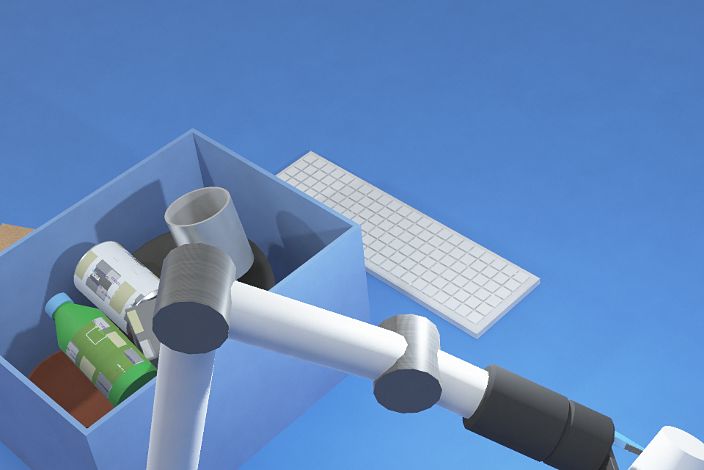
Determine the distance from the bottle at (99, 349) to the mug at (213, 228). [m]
0.2m
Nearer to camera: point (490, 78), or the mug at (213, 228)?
the mug at (213, 228)
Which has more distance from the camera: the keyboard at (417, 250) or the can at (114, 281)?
the keyboard
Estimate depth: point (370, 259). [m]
1.7m
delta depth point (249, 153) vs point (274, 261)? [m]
0.3m
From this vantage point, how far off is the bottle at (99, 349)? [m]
1.3m
